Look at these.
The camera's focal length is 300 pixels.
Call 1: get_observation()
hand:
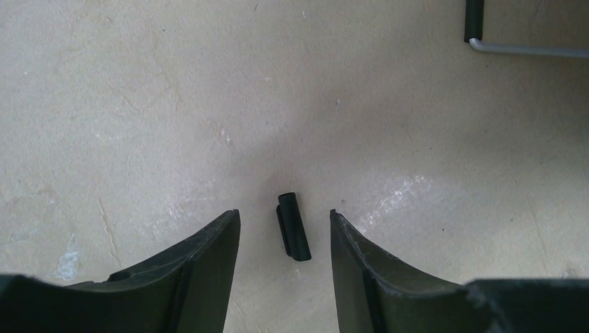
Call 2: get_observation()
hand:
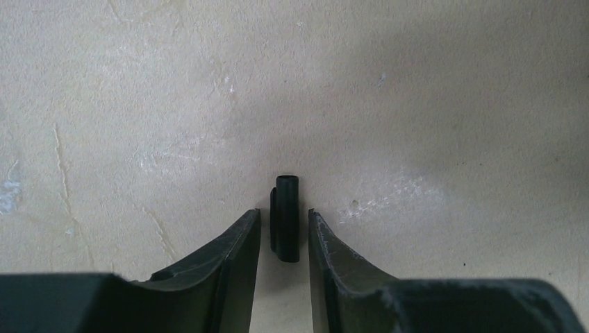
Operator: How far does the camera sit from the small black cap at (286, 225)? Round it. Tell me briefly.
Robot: The camera is 6 in from the small black cap at (286, 225).
